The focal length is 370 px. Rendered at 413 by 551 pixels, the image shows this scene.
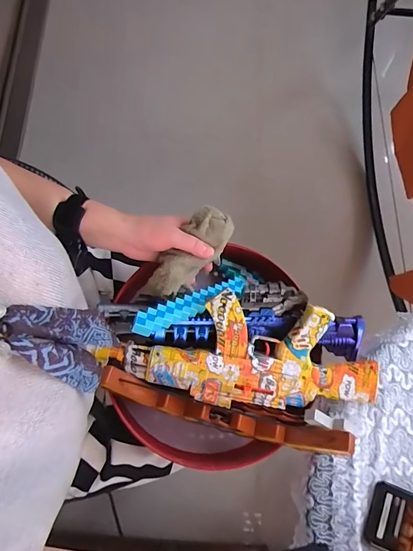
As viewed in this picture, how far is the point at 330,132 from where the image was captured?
1503 mm

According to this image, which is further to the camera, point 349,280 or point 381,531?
point 349,280

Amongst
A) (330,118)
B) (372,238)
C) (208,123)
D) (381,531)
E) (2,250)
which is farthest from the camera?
(208,123)

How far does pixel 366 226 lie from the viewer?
1348 mm

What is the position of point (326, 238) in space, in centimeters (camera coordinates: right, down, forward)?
(47.8, -14.9, 147.5)

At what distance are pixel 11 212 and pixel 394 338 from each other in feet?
1.698

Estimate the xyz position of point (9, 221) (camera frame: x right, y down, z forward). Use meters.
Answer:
(-0.157, -0.043, 0.295)

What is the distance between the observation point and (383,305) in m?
1.262

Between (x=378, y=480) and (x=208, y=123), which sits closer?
(x=378, y=480)

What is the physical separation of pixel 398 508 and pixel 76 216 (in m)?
0.566

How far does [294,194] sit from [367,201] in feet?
1.350

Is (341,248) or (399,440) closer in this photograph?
(399,440)

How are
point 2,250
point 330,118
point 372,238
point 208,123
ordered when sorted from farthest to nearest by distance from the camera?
point 208,123, point 330,118, point 372,238, point 2,250

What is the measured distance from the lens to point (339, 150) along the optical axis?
146.3 centimetres

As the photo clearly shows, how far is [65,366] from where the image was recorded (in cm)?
30.4

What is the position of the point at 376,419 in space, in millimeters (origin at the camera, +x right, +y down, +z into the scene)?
(234, 199, 509)

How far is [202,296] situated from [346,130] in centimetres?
121.3

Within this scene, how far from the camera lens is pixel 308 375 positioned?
0.483 m

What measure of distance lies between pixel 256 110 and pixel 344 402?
2.084 meters

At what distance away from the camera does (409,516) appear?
0.480 meters

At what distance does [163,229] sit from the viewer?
481 mm

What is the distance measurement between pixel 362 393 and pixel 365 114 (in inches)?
45.81

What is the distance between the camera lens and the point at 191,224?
0.490 m
